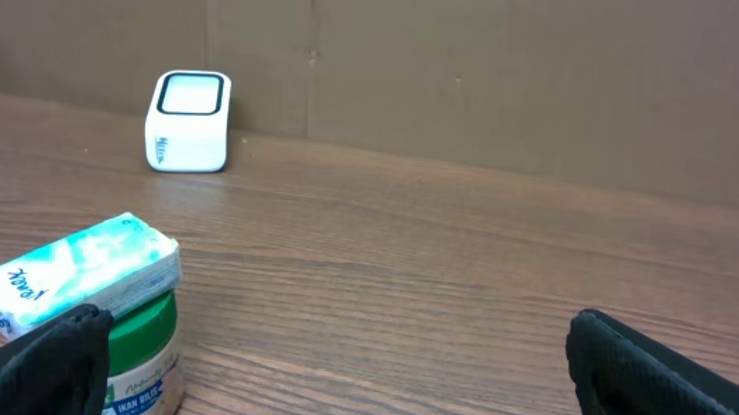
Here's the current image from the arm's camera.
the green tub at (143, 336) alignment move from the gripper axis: left: 10.2 centimetres, down: 9.8 centimetres
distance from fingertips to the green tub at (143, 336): 17.0 centimetres
